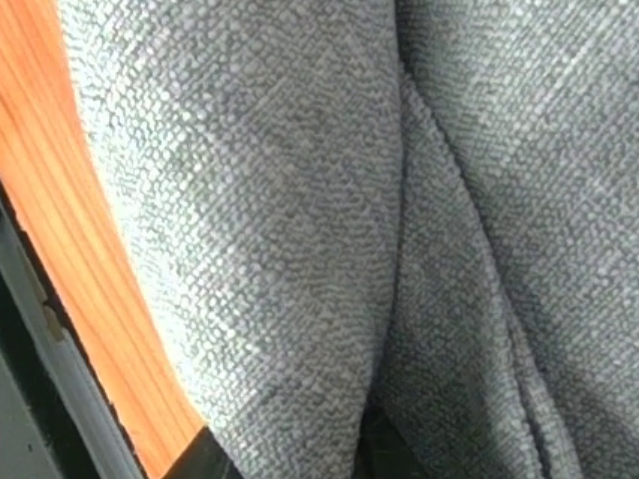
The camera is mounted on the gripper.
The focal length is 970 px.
more distant: pixel column 418, row 273 or pixel column 65, row 349: Pixel column 65, row 349
pixel column 86, row 451 or pixel column 150, row 343 in front: Pixel column 150, row 343
camera depth of pixel column 47, row 226: 220 mm
range to pixel column 313, row 455: 112 mm
dist pixel column 65, row 349 to pixel column 361, row 189: 142 mm
estimated depth of pixel column 361, row 189: 119 mm
